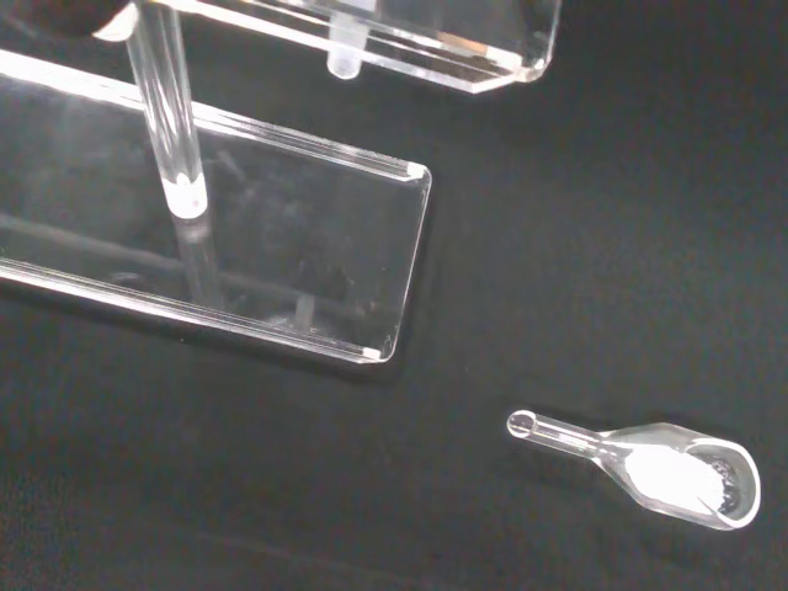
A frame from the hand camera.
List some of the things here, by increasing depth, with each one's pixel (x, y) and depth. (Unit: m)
clear glass weighing funnel: [469, 46], 0.151 m
translucent plastic tube: [155, 48], 0.219 m
white powder: [669, 475], 0.315 m
clear glass weighing funnel: [669, 469], 0.316 m

